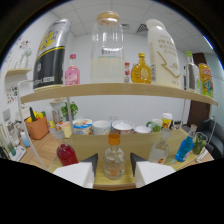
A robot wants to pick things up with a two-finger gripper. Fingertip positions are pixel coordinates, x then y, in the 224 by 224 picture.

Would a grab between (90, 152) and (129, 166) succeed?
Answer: No

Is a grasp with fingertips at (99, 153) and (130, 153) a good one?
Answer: Yes

